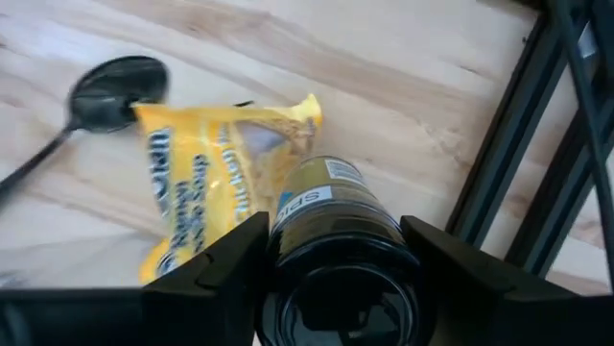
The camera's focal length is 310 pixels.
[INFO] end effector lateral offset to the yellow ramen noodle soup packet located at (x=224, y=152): Left by 0.06 meters
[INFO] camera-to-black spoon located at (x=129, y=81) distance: 0.21 meters
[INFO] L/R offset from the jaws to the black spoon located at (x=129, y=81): Left by 0.13 meters
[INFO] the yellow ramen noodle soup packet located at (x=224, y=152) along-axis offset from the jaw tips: 0.08 meters
